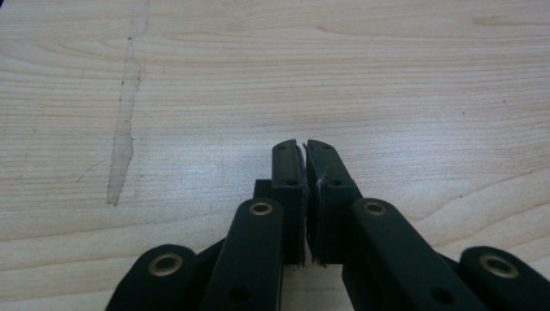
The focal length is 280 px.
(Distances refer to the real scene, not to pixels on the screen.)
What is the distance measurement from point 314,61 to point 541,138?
0.359ft

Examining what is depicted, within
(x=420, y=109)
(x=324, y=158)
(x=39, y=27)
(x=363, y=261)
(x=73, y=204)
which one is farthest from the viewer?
(x=39, y=27)

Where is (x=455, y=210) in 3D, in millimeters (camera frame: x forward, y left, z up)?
(111, -73, -22)

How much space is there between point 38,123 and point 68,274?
0.234 ft

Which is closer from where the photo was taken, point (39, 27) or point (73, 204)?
point (73, 204)

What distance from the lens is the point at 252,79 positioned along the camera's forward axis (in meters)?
0.139

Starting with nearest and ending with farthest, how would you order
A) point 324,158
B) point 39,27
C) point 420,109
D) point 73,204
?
point 324,158, point 73,204, point 420,109, point 39,27

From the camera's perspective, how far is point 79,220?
108mm

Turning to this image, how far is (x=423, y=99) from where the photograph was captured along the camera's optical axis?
0.135m

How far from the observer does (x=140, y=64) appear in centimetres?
14.3

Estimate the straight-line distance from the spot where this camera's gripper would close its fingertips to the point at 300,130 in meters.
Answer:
0.023

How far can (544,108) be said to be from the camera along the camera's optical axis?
13.3 cm

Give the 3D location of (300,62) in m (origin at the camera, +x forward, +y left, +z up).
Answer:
(0.144, -0.014, 0.047)

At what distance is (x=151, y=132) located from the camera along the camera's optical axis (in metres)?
0.125

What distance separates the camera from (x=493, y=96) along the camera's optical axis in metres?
0.136

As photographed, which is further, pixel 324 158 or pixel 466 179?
pixel 466 179

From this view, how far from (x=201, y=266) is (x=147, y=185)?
6.6 centimetres

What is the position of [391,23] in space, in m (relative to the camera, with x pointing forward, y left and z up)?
(0.157, -0.066, 0.074)

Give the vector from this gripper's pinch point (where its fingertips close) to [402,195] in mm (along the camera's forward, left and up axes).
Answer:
(2, -42, -10)

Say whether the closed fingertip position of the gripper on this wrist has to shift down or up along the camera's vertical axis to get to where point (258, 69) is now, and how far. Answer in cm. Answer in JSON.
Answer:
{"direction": "up", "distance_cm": 5.0}

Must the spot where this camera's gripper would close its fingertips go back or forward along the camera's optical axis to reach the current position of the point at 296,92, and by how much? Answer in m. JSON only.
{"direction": "forward", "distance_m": 0.023}

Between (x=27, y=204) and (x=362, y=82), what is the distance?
6.10 inches

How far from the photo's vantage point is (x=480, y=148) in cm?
12.3

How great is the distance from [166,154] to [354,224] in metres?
0.086

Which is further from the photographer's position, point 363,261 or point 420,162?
point 420,162

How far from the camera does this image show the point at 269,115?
13.0 cm
